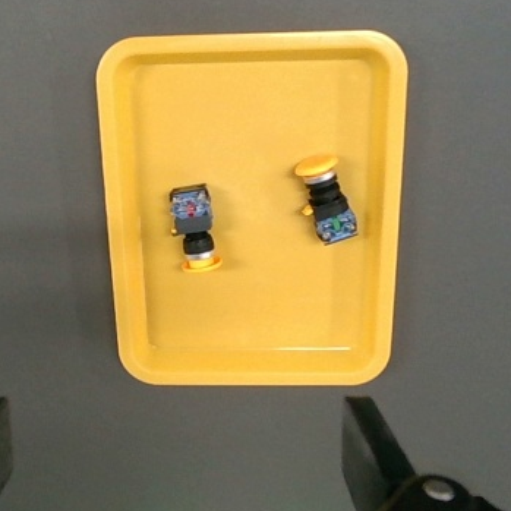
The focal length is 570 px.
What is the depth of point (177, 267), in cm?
56.3
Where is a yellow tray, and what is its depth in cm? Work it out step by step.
Position in the image: (220, 112)
Edge pixels: (251, 34), (251, 382)
Size in the image = 382 - 34 = 348 px
Actual size ≈ 33.1 cm
Distance = focal length * actual size / size in the image = 570 * 33.1 / 348 = 54.2 cm
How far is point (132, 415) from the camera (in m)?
0.615
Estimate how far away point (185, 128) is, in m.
0.524
